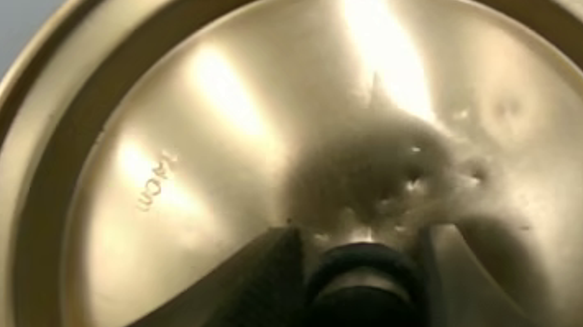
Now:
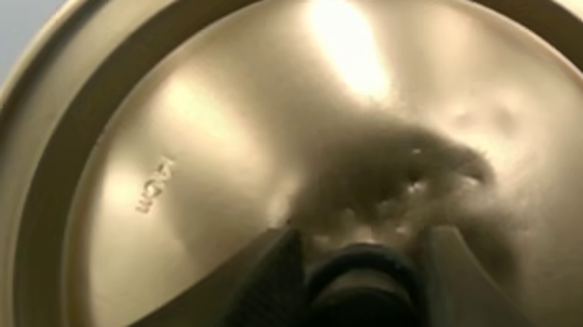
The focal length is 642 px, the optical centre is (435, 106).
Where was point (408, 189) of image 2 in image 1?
moved
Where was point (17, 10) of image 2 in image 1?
out of view
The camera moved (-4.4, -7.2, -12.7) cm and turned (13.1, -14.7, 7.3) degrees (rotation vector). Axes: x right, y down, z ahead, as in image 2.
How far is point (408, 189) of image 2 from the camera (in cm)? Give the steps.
Same point in image 1: it moved, so can't triangulate
Estimated depth ≈ 15.3 cm
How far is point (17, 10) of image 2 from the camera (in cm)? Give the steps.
Same point in image 1: out of view, so can't triangulate
Estimated depth ≈ 38.3 cm
